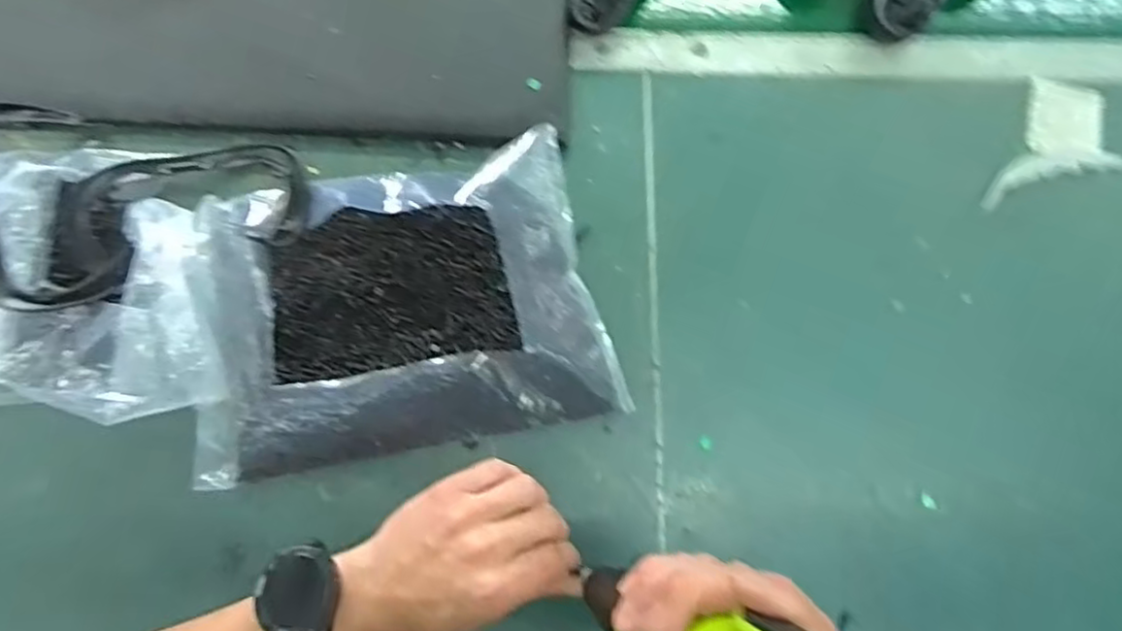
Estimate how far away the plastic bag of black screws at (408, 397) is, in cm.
51.9
